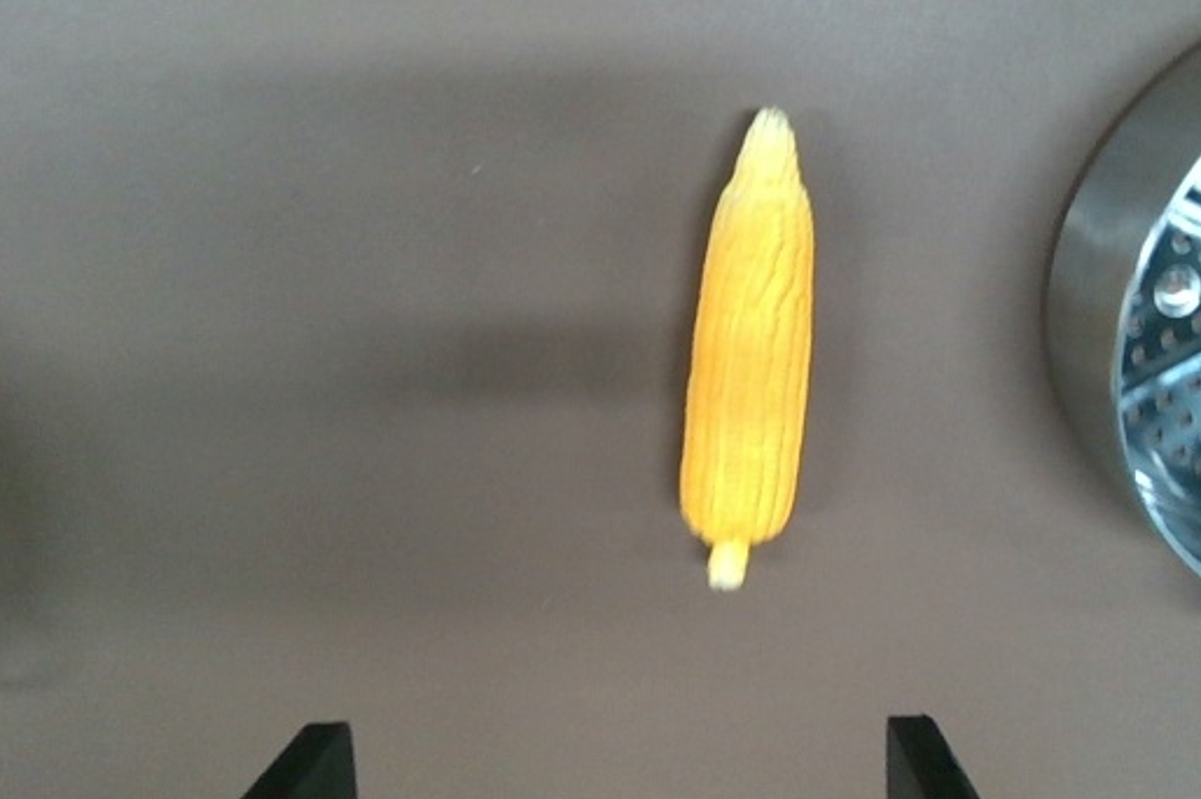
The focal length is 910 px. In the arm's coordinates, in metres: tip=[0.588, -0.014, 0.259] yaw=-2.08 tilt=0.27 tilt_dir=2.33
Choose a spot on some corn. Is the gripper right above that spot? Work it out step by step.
Corn: at (753, 330)
Spot straight below the gripper: (695, 352)
Error right in the picture: about 0.024 m
Error up in the picture: about 0.013 m
Picture right, in the arm's axes = (cos(yaw), sin(yaw)) = (cos(-2.08), sin(-2.08)) = (-0.487, -0.873)
Picture up, in the arm's axes = (-sin(yaw), cos(yaw)) = (0.873, -0.487)
Move = error right * picture right + error up * picture up = 0.024 * (-0.487, -0.873) + 0.013 * (0.873, -0.487) = (0.000, -0.027) m
Target = tip + move = (0.588, -0.014) + (0.000, -0.027) = (0.588, -0.041) m
Length of the move = sqrt(0.000^2 + (-0.027)^2) = 0.027 m
Lined up (within 0.02 m)? 0.027 >= 0.02, so no
